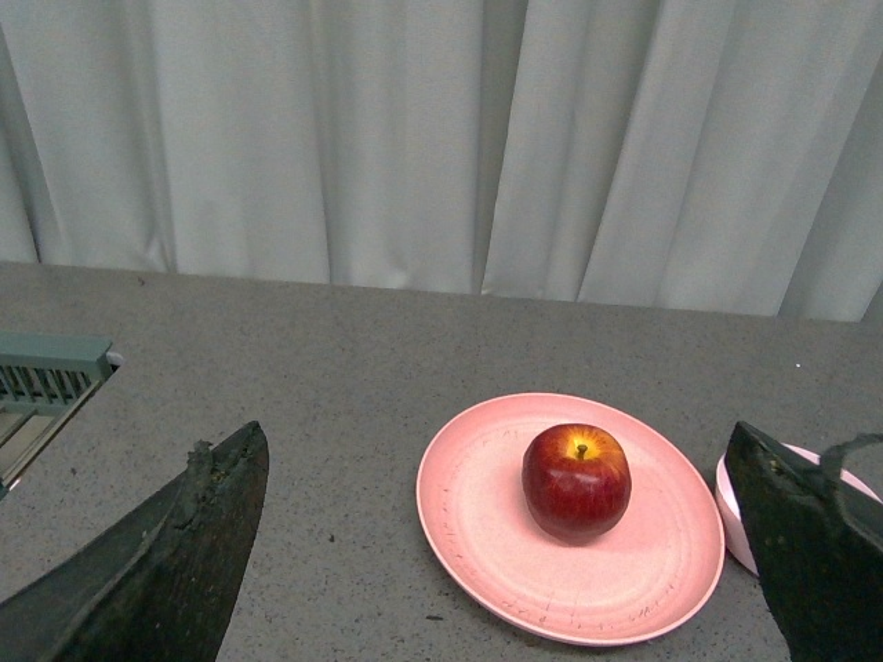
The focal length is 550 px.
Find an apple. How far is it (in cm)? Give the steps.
Pixel: (574, 482)
Opposite edges: (558, 424), (595, 537)
Apparent span = sqrt((595 - 558)**2 + (537 - 424)**2) = 119 px
True span ~ 8.1 cm
Depth = focal length * true span / apparent span = 550 * 8.1 / 119 = 37.4 cm
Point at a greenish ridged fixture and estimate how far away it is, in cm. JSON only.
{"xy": [50, 373], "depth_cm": 58.1}
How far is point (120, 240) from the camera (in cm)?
71.2
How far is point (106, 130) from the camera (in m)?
0.633
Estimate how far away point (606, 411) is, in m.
0.498
